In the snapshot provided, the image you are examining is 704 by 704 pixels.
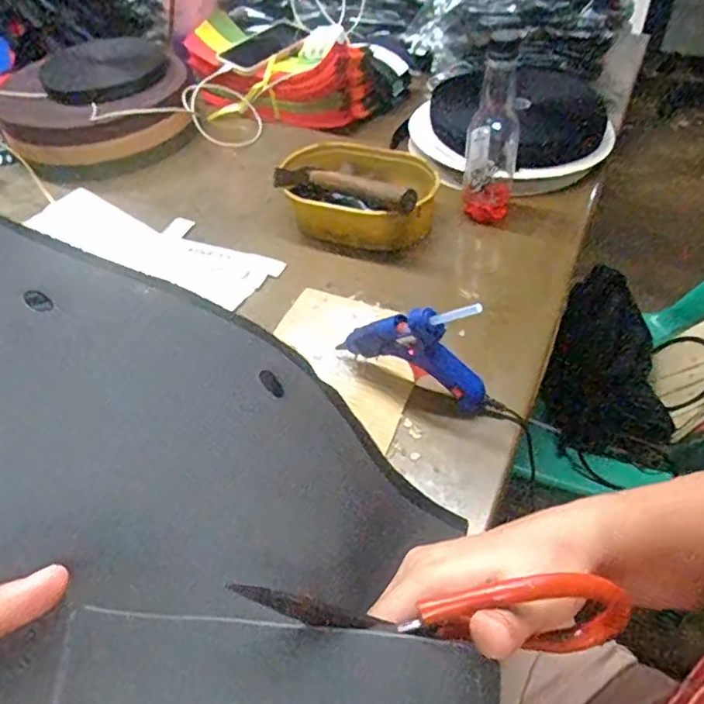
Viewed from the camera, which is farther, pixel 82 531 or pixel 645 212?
pixel 645 212

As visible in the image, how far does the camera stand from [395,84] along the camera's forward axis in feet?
2.901

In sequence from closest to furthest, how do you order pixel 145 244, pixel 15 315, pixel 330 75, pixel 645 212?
pixel 15 315 → pixel 145 244 → pixel 330 75 → pixel 645 212

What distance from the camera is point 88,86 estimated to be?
0.797 m

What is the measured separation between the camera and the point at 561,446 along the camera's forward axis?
2.769ft

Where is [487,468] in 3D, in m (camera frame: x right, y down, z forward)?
(0.113, 0.097, 0.496)

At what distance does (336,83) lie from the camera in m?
0.801

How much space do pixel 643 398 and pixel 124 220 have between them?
27.95 inches

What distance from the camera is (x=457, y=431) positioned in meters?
0.523

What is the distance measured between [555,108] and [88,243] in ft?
2.396

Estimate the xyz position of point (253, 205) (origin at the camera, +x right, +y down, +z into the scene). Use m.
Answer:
(-0.126, -0.187, 0.763)

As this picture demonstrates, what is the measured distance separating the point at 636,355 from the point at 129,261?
66.3 cm

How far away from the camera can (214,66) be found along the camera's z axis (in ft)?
2.870

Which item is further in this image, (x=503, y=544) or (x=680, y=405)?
(x=680, y=405)

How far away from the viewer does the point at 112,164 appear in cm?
83.9

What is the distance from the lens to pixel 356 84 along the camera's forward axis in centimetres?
82.3

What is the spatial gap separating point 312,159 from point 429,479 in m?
0.438

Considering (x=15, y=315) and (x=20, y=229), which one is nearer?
(x=15, y=315)

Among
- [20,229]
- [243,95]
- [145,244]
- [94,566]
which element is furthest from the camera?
[243,95]

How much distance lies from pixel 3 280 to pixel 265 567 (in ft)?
0.518

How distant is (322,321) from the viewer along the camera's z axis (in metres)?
0.612

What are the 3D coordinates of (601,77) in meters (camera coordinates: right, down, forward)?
(0.378, -0.417, 0.903)

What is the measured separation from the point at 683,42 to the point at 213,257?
241.3cm
